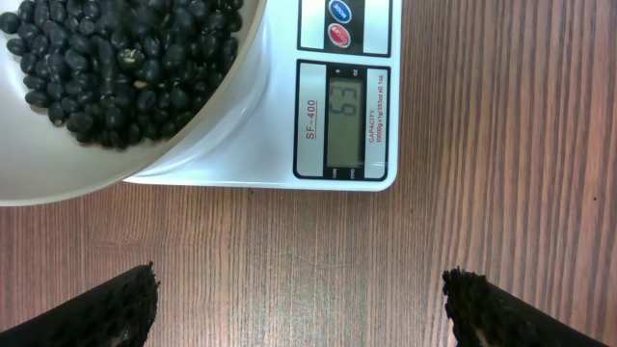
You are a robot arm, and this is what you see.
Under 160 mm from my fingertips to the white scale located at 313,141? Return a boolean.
True
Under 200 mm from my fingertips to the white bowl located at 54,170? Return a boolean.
True
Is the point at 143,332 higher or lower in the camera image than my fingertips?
Lower
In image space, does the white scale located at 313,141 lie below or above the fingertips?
Above
